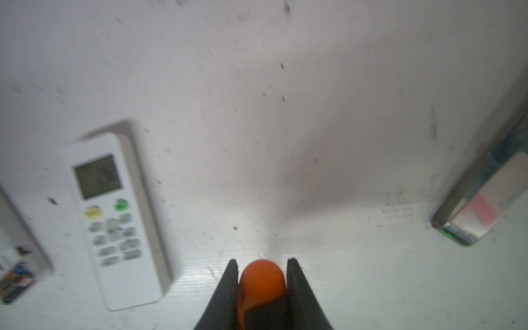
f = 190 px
Query: Please work out how wide the white remote control is. I need it in cm. Just the number.
Result: 5.7
Query: What length does the white remote control have? I need it in cm. Just the number.
Result: 12.8
Query: If I'm looking through this camera, how far away is the white remote control? I need it in cm. Just the number.
Result: 14.6
